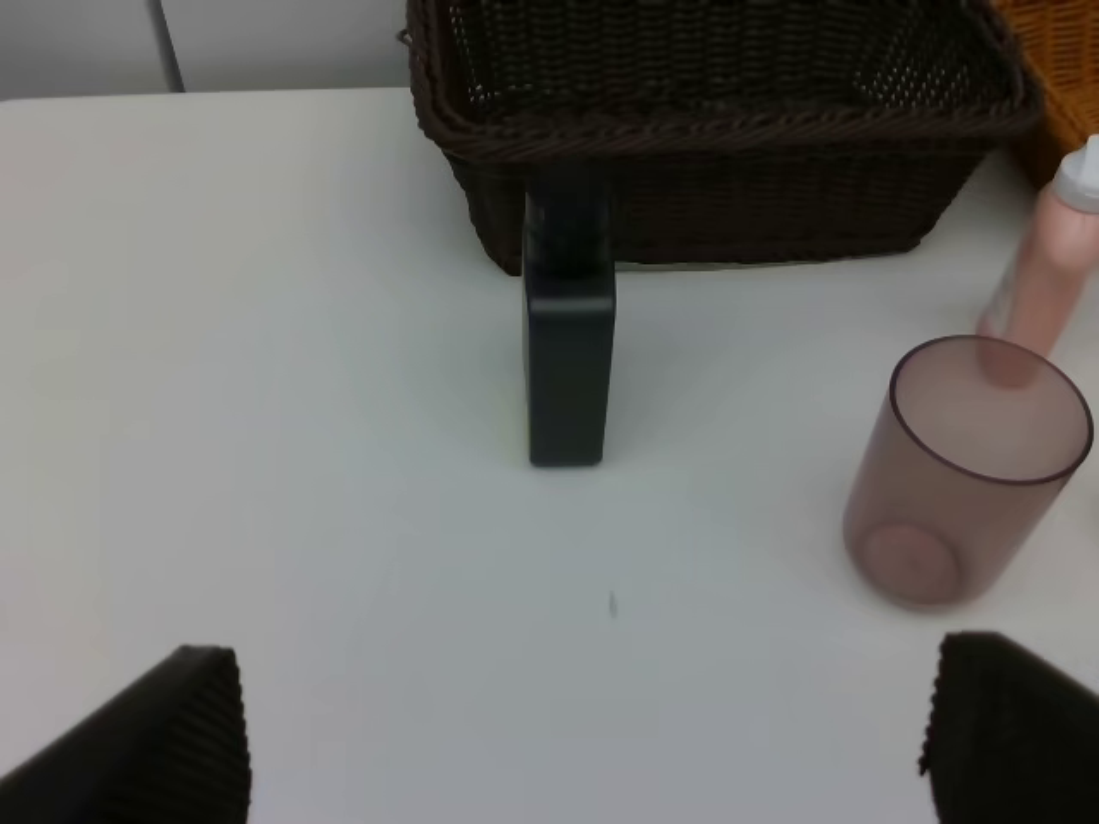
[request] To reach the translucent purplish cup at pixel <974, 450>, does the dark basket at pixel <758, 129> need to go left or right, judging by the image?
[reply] right
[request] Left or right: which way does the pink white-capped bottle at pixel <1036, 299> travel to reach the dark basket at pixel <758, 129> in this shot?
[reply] left
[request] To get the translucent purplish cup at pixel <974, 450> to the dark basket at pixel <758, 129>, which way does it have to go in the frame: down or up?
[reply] up
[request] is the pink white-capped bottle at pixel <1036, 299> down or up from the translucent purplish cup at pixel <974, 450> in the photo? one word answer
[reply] up
